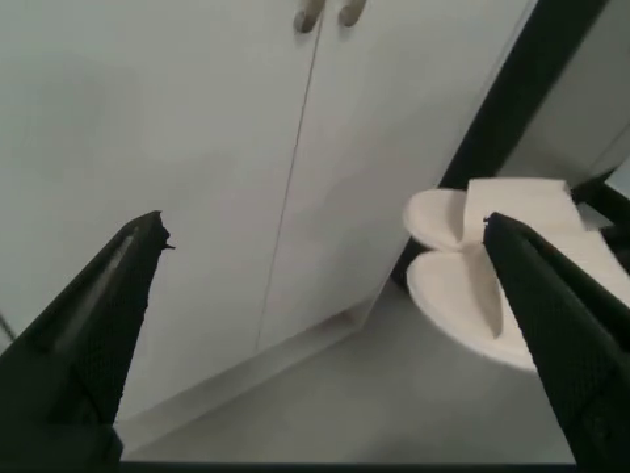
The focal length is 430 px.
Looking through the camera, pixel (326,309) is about 625 millimeters away.
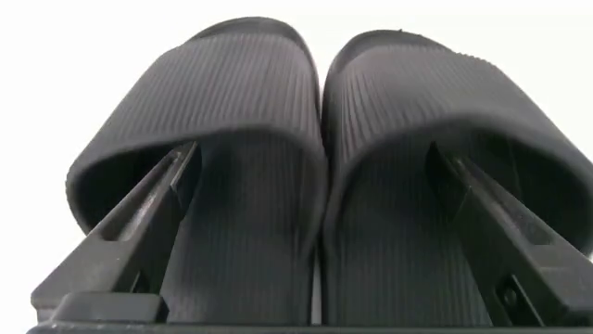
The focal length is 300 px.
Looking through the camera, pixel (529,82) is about 286 millimeters away.
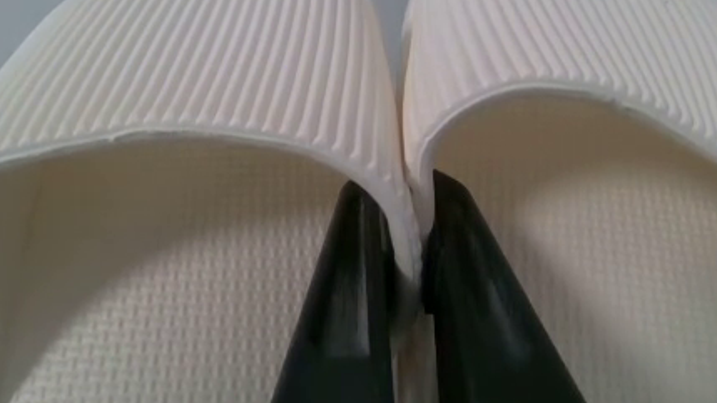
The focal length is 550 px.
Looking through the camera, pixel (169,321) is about 147 millimeters away.
